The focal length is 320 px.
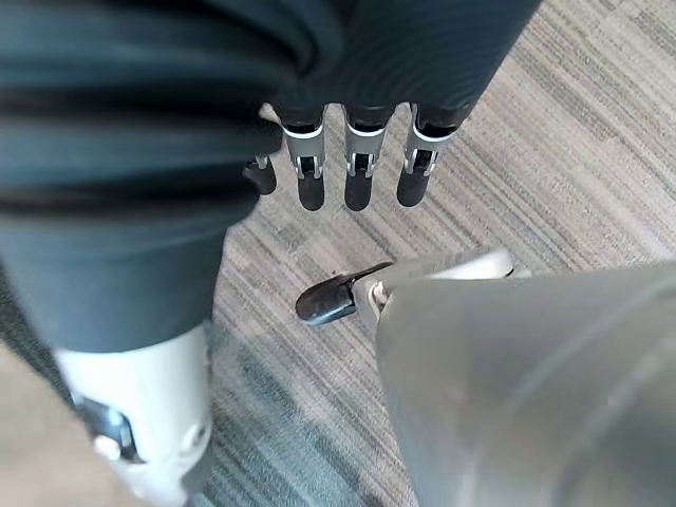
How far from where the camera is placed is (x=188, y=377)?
0.323 feet

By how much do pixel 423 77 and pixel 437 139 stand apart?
2.43 inches

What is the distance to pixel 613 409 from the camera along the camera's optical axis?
3.27 inches

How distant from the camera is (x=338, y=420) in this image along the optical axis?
1.725 ft

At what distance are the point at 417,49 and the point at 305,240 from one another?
1.571 ft

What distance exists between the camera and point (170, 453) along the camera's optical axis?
0.111 meters

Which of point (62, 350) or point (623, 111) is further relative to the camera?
point (623, 111)

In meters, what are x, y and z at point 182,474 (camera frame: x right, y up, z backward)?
(-0.055, -0.078, -0.120)

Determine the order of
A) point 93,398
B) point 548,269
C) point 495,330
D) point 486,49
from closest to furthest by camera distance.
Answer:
point 486,49
point 93,398
point 495,330
point 548,269

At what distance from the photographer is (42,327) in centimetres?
6.5

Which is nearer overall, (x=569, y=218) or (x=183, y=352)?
(x=183, y=352)

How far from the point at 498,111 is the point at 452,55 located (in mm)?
578

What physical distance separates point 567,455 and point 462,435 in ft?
0.103

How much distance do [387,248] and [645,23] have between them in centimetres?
60.7

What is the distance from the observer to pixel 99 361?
0.079m

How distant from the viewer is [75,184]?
0.152 feet

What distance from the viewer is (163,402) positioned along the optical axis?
9.7 cm

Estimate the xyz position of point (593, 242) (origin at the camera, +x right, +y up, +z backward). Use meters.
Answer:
(0.431, 0.039, -0.520)

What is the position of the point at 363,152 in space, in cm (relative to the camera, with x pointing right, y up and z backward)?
(1.7, 5.5, -15.3)

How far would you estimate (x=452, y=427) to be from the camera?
11.3 centimetres

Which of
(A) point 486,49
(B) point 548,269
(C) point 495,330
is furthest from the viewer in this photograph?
(B) point 548,269

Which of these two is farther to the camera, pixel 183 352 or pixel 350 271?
pixel 350 271

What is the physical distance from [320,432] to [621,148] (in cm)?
68.6
